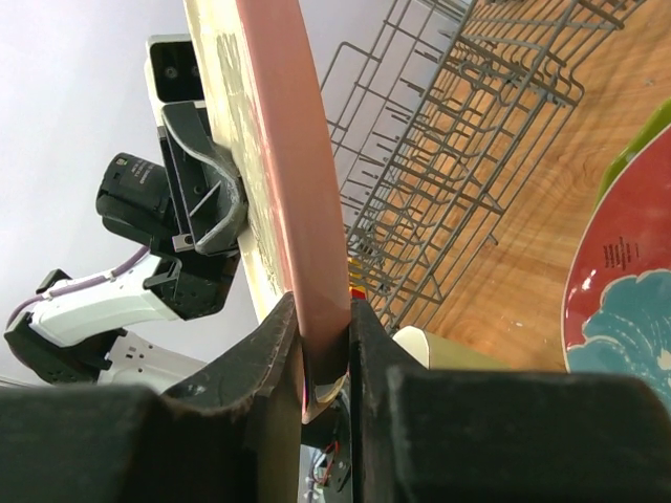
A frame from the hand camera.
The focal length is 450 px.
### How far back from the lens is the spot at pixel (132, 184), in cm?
roughly 35.6 centimetres

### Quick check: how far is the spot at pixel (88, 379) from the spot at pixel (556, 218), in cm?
roughly 54.0 centimetres

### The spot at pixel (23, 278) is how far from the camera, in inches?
roughly 33.4 inches

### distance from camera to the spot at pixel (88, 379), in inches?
roughly 21.0 inches

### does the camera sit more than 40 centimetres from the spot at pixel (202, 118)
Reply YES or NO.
NO

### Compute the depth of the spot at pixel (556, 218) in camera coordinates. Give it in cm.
roughly 40.5 centimetres

